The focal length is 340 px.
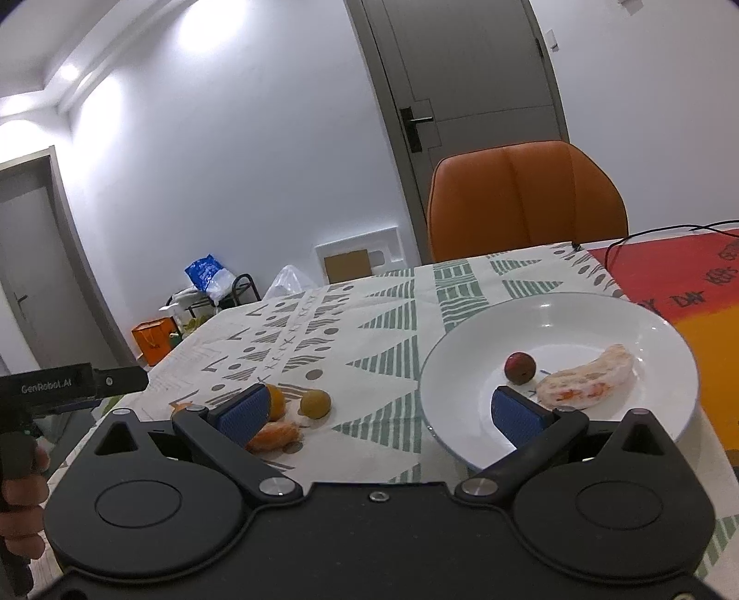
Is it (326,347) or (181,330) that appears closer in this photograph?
(326,347)

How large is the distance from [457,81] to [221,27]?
135.8cm

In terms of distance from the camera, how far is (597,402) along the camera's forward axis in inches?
7.66

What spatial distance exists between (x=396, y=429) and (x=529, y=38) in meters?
1.809

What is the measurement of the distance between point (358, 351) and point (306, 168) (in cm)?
152.2

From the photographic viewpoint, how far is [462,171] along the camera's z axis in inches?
28.01

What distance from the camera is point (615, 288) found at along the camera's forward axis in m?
0.295

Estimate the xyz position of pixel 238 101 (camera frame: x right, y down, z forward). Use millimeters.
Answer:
(-763, -1095, 1516)

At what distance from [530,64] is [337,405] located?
1.737m

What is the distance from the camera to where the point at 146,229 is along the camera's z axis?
75.94 inches

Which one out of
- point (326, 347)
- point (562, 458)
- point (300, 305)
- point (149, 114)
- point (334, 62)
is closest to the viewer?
point (562, 458)

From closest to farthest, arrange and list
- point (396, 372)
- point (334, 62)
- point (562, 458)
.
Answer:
point (562, 458), point (396, 372), point (334, 62)

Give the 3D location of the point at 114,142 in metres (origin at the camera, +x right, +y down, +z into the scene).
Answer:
(-1.851, -1.129, 1.671)

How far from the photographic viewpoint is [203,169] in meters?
1.710

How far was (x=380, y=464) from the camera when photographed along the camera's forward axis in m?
0.225

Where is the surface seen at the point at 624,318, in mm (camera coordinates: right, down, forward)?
(205, 12, 237)

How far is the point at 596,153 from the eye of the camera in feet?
3.766

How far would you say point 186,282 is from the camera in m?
2.054

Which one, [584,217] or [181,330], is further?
[181,330]

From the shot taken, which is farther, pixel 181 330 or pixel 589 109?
pixel 181 330

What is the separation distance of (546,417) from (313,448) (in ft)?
0.688

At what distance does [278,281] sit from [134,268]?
1.348m

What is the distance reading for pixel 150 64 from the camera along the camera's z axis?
4.653 feet
